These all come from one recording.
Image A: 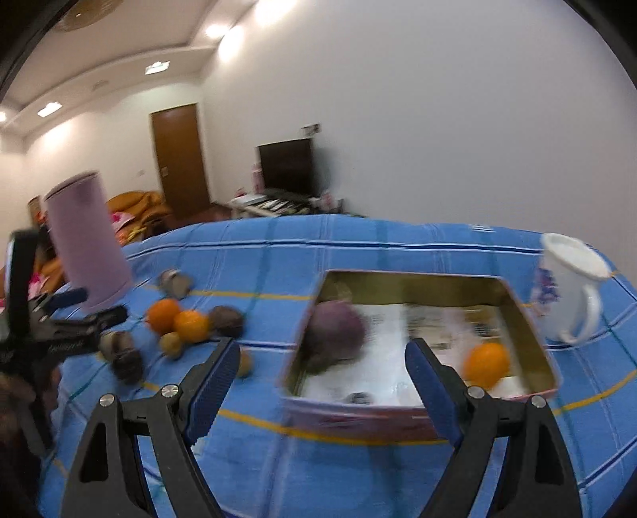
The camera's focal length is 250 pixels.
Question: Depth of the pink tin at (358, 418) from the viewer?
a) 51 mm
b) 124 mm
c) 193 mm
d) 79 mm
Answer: b) 124 mm

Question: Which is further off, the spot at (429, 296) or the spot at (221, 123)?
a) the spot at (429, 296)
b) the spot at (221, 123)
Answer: b) the spot at (221, 123)

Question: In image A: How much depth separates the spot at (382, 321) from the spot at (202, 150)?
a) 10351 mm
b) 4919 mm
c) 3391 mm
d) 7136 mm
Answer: c) 3391 mm

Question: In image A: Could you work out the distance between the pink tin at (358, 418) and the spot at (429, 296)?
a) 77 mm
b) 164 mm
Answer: b) 164 mm

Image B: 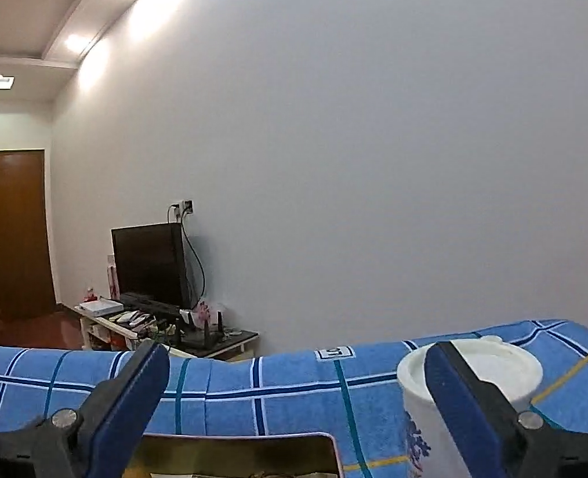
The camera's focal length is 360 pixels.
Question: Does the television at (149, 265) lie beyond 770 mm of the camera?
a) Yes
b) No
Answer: a) Yes

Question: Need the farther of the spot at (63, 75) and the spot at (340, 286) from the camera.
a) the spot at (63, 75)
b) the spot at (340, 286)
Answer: a) the spot at (63, 75)

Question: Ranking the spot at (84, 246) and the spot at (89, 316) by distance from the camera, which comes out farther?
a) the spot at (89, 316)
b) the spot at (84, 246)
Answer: b) the spot at (84, 246)

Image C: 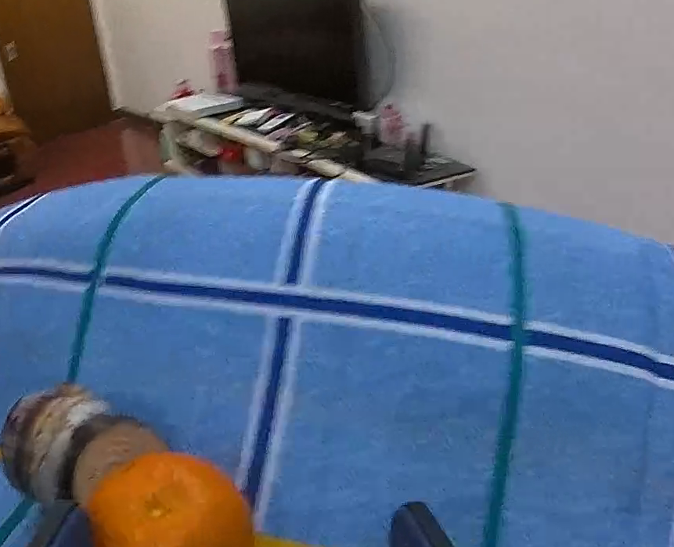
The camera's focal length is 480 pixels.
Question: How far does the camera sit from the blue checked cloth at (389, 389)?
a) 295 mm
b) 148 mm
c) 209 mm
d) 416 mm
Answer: b) 148 mm

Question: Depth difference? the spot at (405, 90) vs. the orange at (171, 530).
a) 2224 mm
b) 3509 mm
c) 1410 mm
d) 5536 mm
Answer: c) 1410 mm

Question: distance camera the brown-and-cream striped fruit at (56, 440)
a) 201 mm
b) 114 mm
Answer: b) 114 mm

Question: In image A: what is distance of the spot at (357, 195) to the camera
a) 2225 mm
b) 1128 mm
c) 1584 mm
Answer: c) 1584 mm

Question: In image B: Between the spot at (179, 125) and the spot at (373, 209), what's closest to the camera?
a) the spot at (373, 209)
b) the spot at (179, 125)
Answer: a) the spot at (373, 209)

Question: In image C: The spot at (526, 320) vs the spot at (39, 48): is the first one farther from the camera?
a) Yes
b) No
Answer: b) No

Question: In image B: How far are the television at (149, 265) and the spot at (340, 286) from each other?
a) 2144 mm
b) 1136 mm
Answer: b) 1136 mm

